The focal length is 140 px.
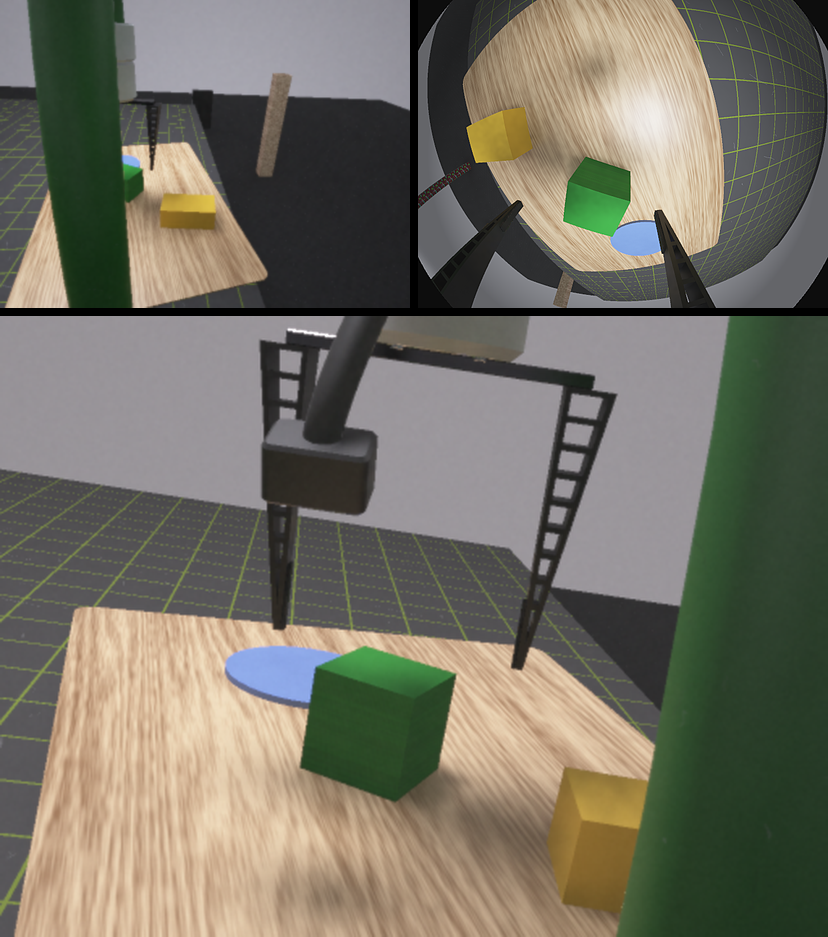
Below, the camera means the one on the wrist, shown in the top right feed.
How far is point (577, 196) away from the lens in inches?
4.22

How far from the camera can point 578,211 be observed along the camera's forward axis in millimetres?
113

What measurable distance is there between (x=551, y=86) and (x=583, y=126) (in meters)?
0.06

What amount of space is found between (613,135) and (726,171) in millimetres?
151

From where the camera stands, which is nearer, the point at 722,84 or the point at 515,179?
the point at 722,84

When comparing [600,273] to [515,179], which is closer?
[515,179]

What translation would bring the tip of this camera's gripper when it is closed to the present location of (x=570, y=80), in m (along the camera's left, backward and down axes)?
(0.022, -0.031, -0.112)

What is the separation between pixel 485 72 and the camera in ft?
0.36

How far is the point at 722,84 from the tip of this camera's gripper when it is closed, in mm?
182

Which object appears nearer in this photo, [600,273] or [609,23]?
[609,23]

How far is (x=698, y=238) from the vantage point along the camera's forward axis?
19.7cm

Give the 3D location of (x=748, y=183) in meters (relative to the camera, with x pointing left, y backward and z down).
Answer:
(-0.195, -0.158, 0.045)

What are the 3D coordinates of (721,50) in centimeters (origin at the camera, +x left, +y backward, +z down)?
(-10.9, -10.1, -11.4)

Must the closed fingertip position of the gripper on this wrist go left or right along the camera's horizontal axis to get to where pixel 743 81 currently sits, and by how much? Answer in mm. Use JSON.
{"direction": "right", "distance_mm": 173}

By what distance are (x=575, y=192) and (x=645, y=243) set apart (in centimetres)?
16.2

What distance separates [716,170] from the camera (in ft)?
0.49

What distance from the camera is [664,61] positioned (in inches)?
4.41

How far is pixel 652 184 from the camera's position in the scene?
15.8 cm

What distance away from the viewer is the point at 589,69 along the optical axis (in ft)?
0.39

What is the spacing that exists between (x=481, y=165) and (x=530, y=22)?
204.2 centimetres

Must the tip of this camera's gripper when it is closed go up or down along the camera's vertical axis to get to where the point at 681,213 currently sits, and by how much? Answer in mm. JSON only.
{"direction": "down", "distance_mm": 42}

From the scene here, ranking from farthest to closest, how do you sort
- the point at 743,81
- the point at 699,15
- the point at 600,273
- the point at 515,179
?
the point at 600,273 → the point at 515,179 → the point at 743,81 → the point at 699,15

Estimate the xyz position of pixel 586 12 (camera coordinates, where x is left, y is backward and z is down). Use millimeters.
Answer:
(38, -93, -147)

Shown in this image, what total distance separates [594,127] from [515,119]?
8.8cm

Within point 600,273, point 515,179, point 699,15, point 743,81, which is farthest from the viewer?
point 600,273

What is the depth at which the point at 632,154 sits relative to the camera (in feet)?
0.48

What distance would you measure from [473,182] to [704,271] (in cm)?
280.6
